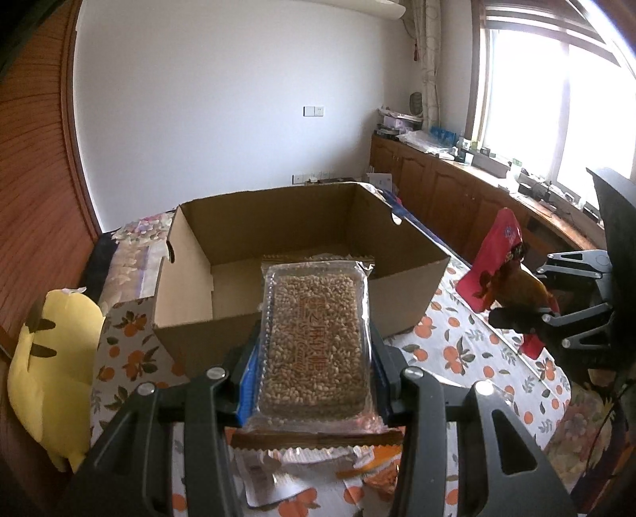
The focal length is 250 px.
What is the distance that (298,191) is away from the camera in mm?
383

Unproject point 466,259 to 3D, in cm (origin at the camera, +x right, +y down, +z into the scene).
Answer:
(100.4, -3.1, 141.4)

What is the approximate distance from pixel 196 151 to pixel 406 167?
163.4cm

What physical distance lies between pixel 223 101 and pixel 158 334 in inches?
72.57

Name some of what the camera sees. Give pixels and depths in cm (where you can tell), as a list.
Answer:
- open cardboard box [402,286]: 23.4 cm
- yellow plush toy [48,366]

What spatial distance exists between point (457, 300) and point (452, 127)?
1.90m

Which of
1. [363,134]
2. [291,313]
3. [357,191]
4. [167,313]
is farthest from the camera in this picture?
[363,134]

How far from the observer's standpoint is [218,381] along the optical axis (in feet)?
0.23

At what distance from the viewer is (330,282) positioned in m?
0.12

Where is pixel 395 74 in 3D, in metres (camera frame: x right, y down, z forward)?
(0.735, -1.755, 1.664)

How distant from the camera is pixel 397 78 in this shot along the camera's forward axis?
169.7 centimetres

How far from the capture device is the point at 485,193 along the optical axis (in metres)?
1.14

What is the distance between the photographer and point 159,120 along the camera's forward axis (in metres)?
1.28

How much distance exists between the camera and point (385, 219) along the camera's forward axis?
0.35 m

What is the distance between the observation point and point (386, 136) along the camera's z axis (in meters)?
1.87

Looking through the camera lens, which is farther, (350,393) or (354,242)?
(354,242)

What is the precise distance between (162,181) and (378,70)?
6.769 ft

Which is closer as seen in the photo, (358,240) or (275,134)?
(358,240)
